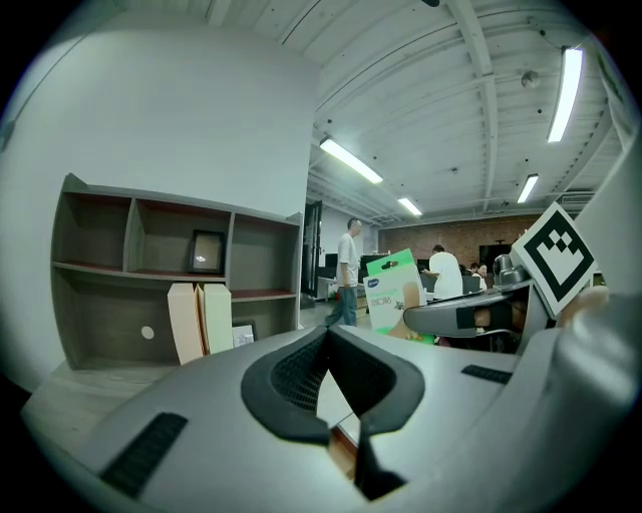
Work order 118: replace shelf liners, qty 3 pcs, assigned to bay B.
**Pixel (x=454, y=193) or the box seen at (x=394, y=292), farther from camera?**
Pixel (x=454, y=193)

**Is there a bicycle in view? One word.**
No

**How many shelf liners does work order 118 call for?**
Work order 118 calls for 3 pcs.

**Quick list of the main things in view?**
Shelf unit, framed item, upright book-like items, carton, people, ceiling lights, gripper

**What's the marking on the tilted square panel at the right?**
It has a black-and-white blocky pattern, like a fiducial marker.

